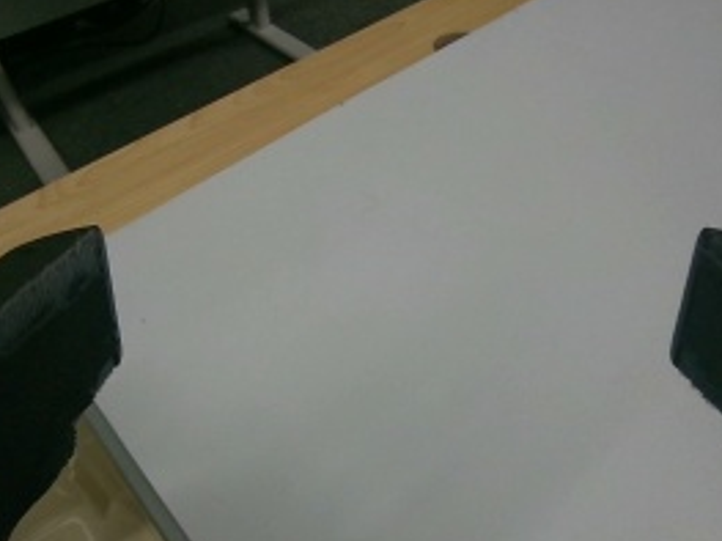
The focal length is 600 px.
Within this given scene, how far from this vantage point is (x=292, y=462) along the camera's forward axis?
0.25 m

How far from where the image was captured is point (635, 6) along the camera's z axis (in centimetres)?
51.0

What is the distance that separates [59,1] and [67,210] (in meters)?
1.32

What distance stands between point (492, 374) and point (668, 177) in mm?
186

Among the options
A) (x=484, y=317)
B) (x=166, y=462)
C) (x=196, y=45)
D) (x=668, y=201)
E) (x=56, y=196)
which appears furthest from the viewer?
(x=196, y=45)

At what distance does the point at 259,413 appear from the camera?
0.27m

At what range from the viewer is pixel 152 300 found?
31.4 centimetres

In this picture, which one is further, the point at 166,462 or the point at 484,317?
the point at 484,317

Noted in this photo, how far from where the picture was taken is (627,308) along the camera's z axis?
0.982 feet

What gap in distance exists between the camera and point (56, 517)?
0.748 feet

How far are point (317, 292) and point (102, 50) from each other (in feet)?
6.03

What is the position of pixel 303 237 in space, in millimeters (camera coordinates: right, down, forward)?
(-33, -19, 341)

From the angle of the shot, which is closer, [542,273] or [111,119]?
[542,273]

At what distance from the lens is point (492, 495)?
9.43 inches

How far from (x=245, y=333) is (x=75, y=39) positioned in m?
1.94

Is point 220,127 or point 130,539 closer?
point 130,539

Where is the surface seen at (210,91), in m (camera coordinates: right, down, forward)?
(-0.419, -0.495, 1.648)

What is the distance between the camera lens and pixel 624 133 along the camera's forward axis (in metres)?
0.40

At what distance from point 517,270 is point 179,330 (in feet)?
0.59

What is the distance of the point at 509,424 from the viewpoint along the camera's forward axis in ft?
0.85

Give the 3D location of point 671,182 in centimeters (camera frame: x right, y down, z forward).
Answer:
(18.8, -5.3, 36.2)

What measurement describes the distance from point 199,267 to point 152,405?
85 millimetres

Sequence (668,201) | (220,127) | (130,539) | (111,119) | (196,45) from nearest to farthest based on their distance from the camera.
(130,539) < (668,201) < (220,127) < (111,119) < (196,45)
